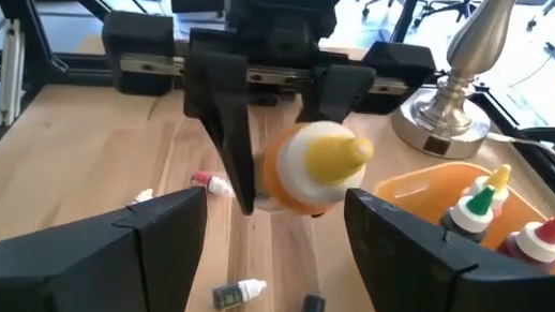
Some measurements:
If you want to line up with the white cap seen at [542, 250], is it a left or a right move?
right
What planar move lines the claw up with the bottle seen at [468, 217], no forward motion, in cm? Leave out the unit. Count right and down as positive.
[+17.0, +10.0]
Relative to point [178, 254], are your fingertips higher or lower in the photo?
higher
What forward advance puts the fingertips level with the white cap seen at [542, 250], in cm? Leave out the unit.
12.2
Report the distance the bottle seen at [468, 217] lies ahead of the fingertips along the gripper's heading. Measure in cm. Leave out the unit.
14.7
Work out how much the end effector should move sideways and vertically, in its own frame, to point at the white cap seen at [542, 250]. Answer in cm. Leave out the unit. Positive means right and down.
[+21.5, +11.3]
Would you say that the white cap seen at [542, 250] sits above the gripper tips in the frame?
no
